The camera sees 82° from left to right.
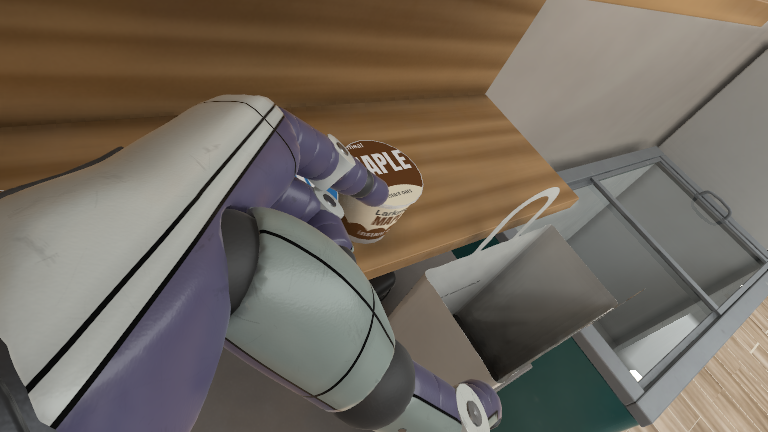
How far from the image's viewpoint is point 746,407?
2342 mm

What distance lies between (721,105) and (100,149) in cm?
205.9

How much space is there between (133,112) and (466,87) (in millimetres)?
504

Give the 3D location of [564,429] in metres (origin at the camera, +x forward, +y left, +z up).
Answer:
(1.063, -0.431, -0.509)

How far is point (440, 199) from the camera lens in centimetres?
57.0

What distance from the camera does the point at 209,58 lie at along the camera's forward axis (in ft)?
1.503

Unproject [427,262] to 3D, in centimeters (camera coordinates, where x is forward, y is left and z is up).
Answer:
(93.2, -9.1, -9.7)

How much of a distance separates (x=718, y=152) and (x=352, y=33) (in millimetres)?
1821

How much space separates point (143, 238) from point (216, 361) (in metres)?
0.024

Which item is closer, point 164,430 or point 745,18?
point 164,430

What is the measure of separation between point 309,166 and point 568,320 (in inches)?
25.13

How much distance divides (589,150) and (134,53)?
56.50 inches

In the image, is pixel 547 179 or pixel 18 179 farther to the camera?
pixel 547 179

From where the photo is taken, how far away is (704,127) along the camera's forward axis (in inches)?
69.64

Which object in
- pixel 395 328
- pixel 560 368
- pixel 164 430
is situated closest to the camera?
pixel 164 430

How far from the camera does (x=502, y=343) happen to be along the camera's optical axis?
0.798 meters

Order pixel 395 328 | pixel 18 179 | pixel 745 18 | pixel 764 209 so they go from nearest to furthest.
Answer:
pixel 18 179 < pixel 745 18 < pixel 395 328 < pixel 764 209

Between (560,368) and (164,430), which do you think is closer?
(164,430)

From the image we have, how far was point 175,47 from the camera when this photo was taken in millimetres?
430

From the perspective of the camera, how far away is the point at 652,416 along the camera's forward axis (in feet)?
2.955

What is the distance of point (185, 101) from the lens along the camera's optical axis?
0.484 meters

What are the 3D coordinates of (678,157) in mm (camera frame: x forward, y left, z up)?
(1862, -1231, 245)

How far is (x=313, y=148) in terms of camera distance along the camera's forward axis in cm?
14.6
